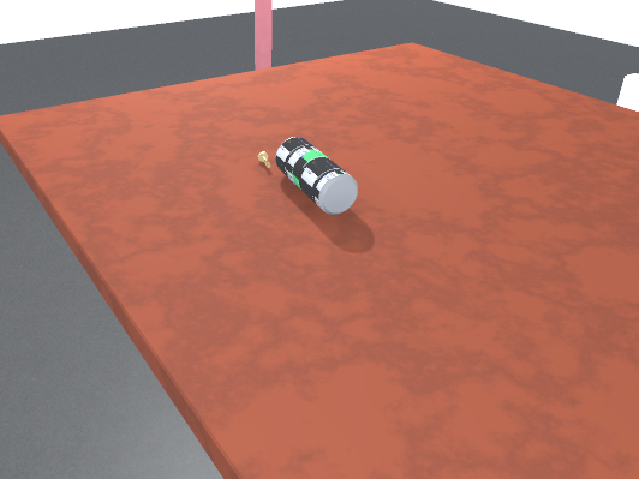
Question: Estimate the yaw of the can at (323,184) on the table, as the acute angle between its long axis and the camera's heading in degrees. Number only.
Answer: 29

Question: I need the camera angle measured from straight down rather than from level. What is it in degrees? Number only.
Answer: 59

